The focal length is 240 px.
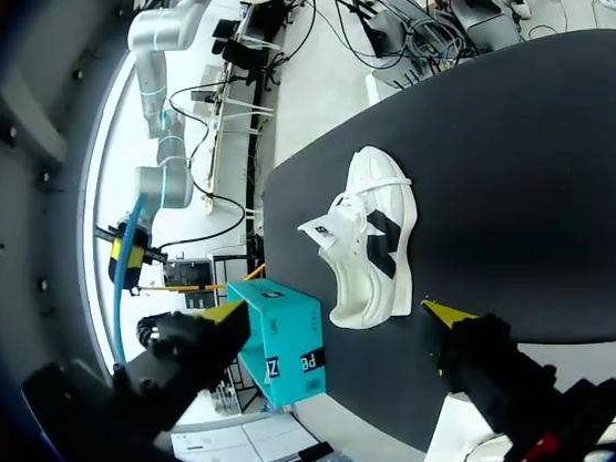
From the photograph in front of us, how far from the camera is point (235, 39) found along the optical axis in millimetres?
2771

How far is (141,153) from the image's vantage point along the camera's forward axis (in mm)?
2531

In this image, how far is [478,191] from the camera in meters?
0.239

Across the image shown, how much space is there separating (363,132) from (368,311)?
0.332m

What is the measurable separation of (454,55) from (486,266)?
1.053 m

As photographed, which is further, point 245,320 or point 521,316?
point 521,316

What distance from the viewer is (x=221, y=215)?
10.357 ft

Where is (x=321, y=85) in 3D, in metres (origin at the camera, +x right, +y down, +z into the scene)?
(0.103, -1.372, 1.905)

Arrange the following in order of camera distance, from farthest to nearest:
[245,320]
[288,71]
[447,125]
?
[288,71] > [447,125] > [245,320]

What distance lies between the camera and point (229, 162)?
128.52 inches

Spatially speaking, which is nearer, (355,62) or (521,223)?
(521,223)

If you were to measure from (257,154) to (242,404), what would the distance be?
3904mm

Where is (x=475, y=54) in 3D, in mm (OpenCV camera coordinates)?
(713, -776, 594)

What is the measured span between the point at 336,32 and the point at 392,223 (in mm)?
2404

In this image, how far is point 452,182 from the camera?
27.2 centimetres

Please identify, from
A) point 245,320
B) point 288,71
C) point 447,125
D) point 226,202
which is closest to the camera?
point 245,320

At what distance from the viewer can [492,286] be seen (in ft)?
0.724

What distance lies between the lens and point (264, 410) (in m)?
2.549

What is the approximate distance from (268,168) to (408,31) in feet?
8.143

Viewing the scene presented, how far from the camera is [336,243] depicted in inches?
11.39

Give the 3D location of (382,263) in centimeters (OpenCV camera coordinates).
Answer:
(10.3, 4.5, 31.0)

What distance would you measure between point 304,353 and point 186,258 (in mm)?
2861
